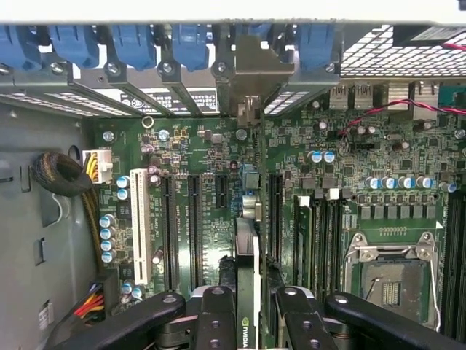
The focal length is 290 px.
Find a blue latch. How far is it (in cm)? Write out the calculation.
Pixel: (131, 43)
Edge pixels: (116, 49), (152, 43)
Apparent size = sqrt((152 - 116)^2 + (49 - 43)^2) = 36 px
Actual size ≈ 1.2 cm
Distance = focal length * actual size / apparent size = 290 * 1.2 / 36 = 9.7 cm
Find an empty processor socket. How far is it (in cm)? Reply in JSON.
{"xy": [390, 274], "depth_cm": 22.9}
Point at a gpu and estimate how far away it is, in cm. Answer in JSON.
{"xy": [247, 285], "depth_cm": 12.6}
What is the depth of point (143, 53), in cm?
9.5
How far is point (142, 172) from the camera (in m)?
0.21
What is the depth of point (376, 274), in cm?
22.9
